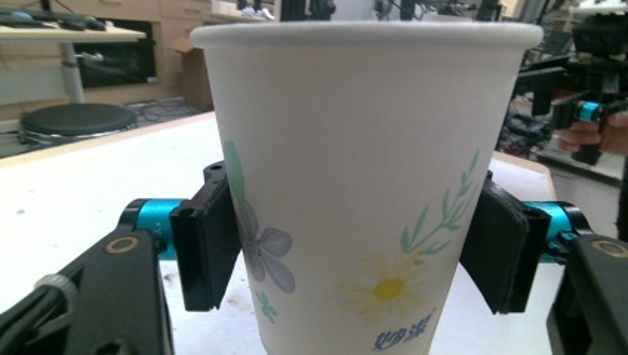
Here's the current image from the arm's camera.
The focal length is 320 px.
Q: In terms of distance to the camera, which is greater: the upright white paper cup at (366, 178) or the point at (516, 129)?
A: The point at (516, 129) lies farther out.
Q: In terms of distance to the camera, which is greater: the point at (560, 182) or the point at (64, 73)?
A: The point at (560, 182) lies farther out.
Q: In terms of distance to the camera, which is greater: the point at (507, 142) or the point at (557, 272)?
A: The point at (507, 142) lies farther out.
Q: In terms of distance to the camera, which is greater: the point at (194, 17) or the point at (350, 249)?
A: The point at (194, 17) lies farther out.
